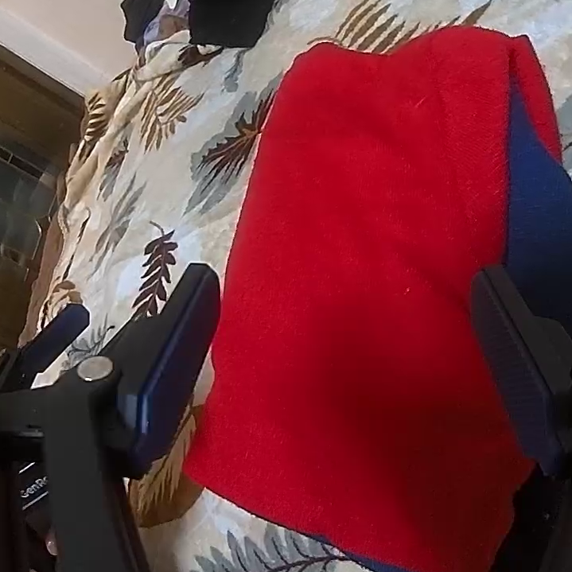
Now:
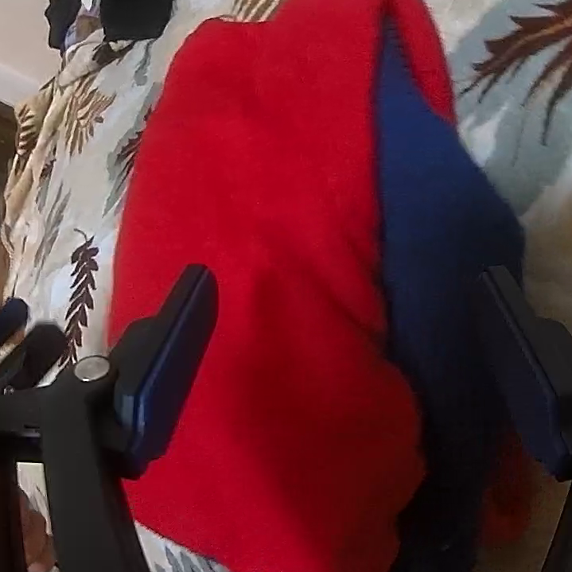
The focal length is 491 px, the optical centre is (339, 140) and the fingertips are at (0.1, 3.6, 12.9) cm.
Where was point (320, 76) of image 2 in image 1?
[449, 117]
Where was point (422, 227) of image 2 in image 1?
[536, 258]
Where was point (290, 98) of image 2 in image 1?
[416, 132]
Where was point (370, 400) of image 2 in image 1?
[482, 399]
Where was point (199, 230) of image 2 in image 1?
[318, 241]
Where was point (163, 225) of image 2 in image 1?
[281, 234]
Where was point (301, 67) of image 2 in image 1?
[427, 105]
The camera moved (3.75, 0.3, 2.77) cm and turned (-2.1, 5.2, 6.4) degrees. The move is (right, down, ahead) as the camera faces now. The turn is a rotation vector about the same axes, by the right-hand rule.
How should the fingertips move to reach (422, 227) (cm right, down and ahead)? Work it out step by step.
Same point in image 1: (536, 258)
Lens distortion: too large to triangulate
Depth: about 13.7 cm
Right of the camera = (x - centre x) * depth / focal length = (422 - 339) * 13.7 / 491 = 2.3 cm
Down from the camera = (y - centre y) * depth / focal length = (227 - 140) * 13.7 / 491 = 2.4 cm
Offset = (right, down, depth) - fingertips = (2.3, 2.4, 13.7) - (0.1, 3.6, 12.9) = (2.2, -1.2, 0.8) cm
If I closed now, would that point be between the fingertips? maybe
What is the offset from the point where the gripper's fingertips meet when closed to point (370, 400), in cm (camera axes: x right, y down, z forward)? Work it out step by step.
Same point in image 1: (482, 399)
Lens distortion: too large to triangulate
Depth: about 11.7 cm
Right of the camera: about 0.8 cm
Down from the camera: about 6.9 cm
Offset = (right, down, depth) - fingertips = (0.8, 6.9, 11.7) - (0.1, 3.6, 12.9) = (0.7, 3.3, -1.2) cm
If I closed now, would that point be between the fingertips? no
